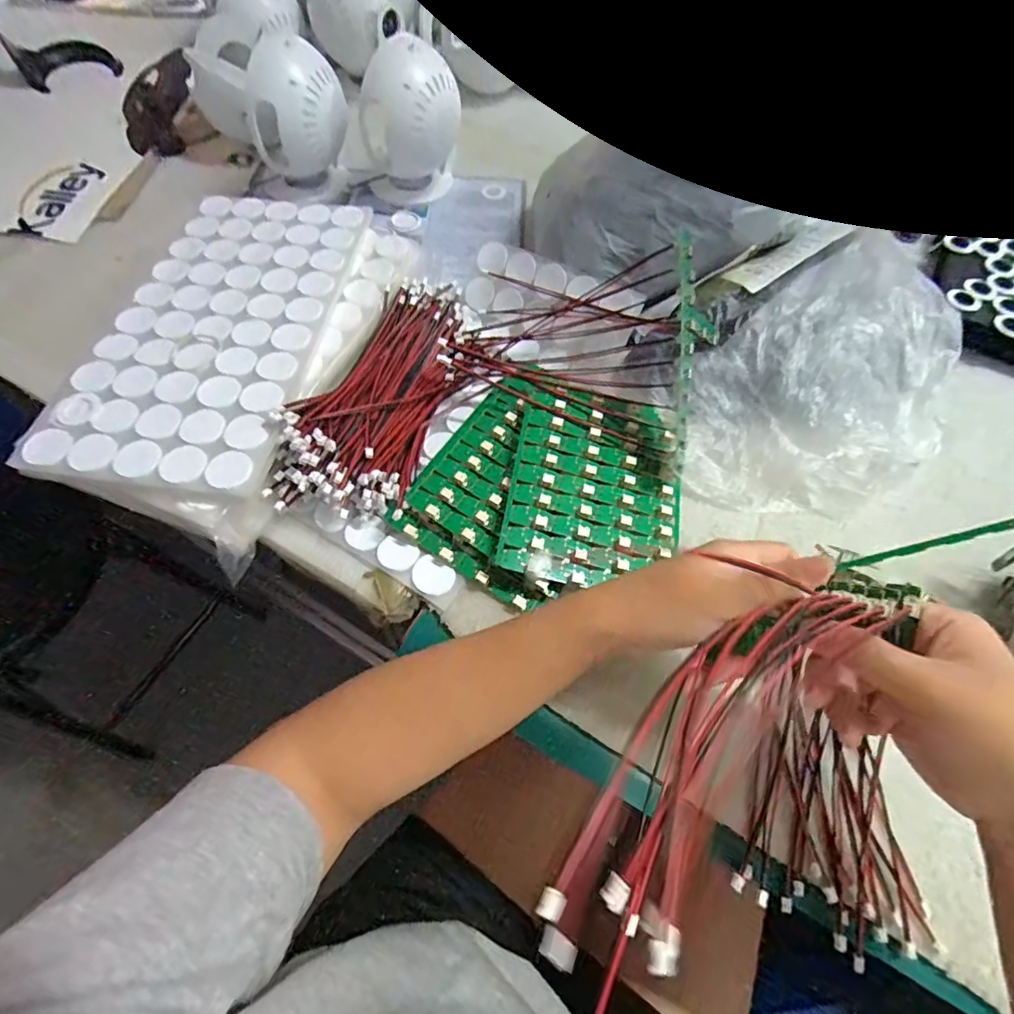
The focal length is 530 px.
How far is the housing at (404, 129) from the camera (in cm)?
54.3
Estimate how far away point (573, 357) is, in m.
0.37
